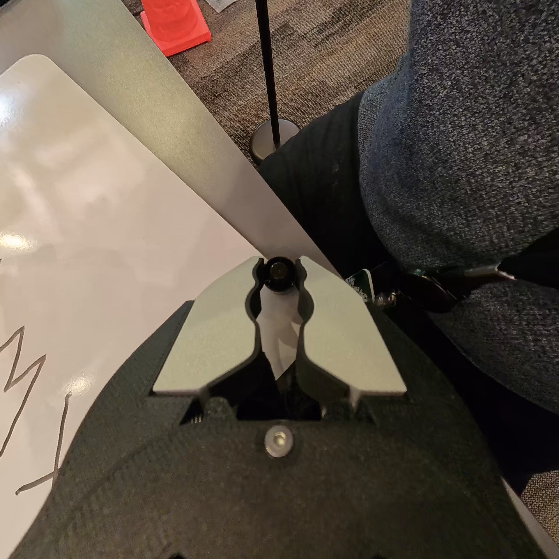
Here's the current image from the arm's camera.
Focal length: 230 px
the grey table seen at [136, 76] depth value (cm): 18
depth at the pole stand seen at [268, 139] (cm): 98
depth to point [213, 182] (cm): 16
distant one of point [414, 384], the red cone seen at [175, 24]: red cone seen at [175, 24]
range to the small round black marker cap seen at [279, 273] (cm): 12
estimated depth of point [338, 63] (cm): 108
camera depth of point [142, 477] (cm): 4
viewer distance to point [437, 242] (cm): 14
